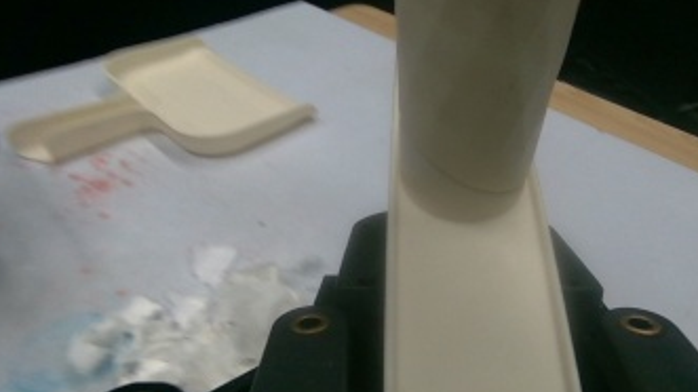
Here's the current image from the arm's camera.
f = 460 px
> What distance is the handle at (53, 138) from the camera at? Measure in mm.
302
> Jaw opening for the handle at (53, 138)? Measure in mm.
29
